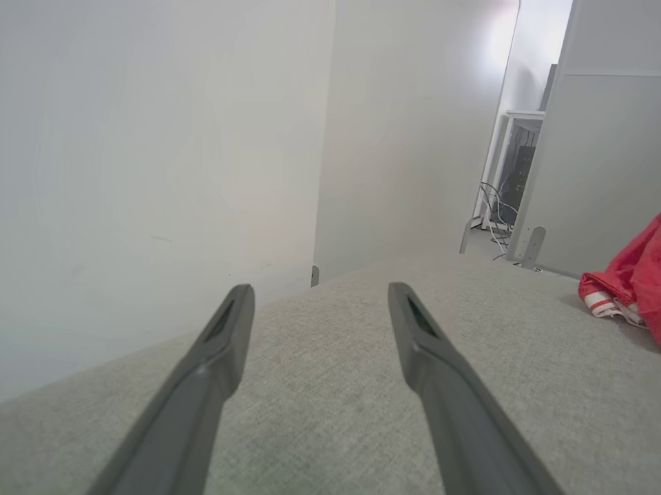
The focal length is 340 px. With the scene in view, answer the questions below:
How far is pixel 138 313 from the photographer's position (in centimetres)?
34.8

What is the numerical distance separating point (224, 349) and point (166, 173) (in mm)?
301

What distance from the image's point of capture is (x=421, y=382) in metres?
0.07

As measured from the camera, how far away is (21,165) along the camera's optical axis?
0.24m

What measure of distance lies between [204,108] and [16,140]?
15.9 cm

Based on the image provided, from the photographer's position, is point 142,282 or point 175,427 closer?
point 175,427

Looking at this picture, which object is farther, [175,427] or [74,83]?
[74,83]

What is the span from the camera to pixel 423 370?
0.07 metres

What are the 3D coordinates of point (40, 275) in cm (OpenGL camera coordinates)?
(-24.3, -2.4, -27.2)

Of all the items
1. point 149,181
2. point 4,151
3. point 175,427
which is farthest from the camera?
point 149,181

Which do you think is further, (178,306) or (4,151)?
(178,306)

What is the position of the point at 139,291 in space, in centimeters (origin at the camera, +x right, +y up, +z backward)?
(-19.6, -4.5, -34.2)

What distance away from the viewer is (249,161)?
0.40 metres

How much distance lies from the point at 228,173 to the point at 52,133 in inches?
6.52

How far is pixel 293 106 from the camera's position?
0.43m

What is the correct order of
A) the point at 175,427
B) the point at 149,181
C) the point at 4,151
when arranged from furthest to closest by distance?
the point at 149,181, the point at 4,151, the point at 175,427

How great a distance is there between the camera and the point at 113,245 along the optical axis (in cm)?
31.1

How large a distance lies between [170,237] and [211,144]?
0.356 feet

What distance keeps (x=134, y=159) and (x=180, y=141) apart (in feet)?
0.16

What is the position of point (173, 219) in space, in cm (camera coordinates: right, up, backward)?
(-16.4, 2.9, -34.9)

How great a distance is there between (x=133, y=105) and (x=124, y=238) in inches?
4.83

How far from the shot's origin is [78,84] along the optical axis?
254mm

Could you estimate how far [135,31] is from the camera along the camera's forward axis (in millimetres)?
270
